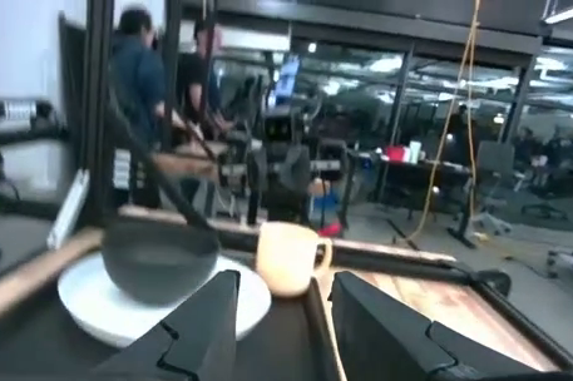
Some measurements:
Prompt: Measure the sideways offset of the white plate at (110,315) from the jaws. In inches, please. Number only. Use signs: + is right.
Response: -6.9

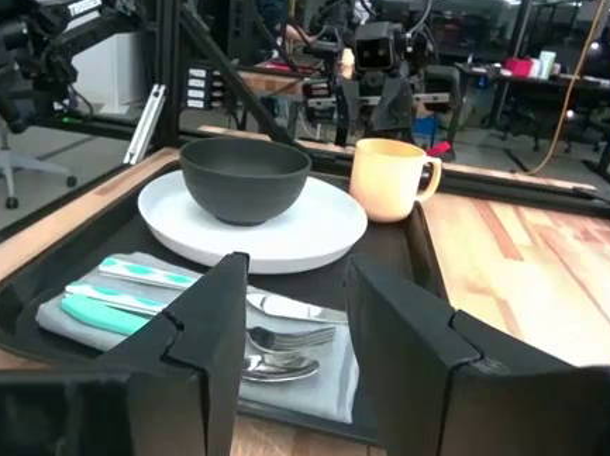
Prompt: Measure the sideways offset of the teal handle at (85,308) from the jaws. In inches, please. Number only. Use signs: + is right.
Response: -5.5

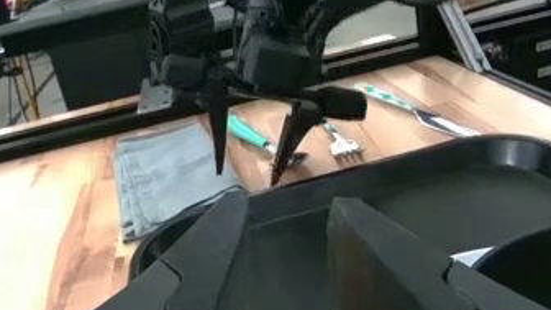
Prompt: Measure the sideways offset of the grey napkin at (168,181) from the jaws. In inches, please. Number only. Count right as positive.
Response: -3.3

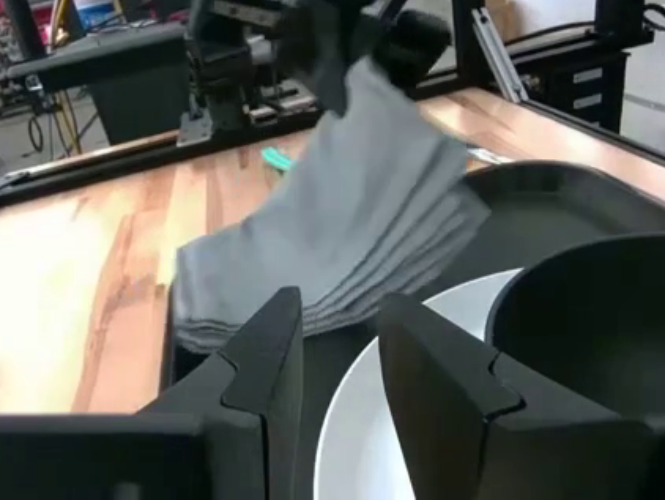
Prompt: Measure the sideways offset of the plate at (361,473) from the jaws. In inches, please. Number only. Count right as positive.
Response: +0.7

